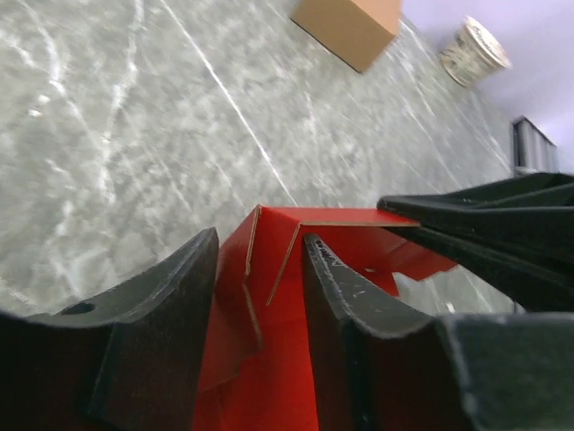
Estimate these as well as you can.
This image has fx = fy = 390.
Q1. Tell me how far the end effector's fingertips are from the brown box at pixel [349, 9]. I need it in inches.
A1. 11.5 inches

